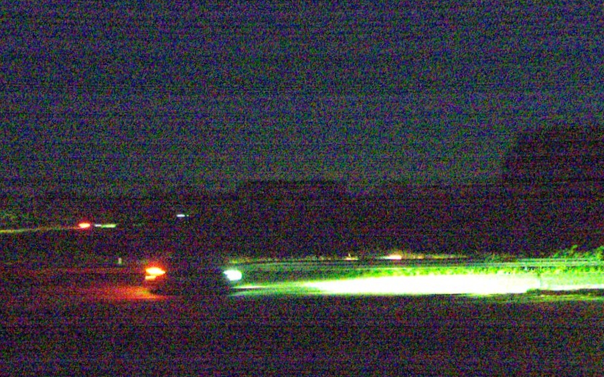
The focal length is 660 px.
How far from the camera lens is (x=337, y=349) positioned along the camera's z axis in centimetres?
1344

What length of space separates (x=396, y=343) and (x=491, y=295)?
1755 cm

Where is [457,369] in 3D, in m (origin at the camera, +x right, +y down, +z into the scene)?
(2.55, 2.87, 10.76)

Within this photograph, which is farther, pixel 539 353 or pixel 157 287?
pixel 157 287

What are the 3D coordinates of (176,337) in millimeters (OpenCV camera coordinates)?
(-3142, 3541, 15990)

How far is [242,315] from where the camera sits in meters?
21.9

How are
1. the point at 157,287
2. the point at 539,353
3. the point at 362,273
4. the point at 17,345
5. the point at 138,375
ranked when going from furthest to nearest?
1. the point at 362,273
2. the point at 157,287
3. the point at 17,345
4. the point at 539,353
5. the point at 138,375

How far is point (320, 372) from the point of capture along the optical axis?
1019 cm

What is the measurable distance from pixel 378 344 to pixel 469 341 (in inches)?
90.9

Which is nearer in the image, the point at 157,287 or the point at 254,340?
the point at 254,340

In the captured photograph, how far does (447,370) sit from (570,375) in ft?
6.05

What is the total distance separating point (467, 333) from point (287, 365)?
26.7 feet

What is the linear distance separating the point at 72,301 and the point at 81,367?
1794cm

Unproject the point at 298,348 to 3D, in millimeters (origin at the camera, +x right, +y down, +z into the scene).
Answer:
(-64, 3291, 13848)

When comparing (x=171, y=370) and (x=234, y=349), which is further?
(x=234, y=349)

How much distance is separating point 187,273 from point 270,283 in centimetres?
628

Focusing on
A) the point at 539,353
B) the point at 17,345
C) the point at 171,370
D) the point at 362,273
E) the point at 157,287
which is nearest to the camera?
the point at 171,370

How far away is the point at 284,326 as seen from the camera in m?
18.7

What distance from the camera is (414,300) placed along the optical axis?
29470 millimetres

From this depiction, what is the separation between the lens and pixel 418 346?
14367mm

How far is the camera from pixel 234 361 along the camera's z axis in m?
11.5

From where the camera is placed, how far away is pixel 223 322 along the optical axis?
19.5 metres

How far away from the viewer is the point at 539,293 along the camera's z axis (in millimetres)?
31879
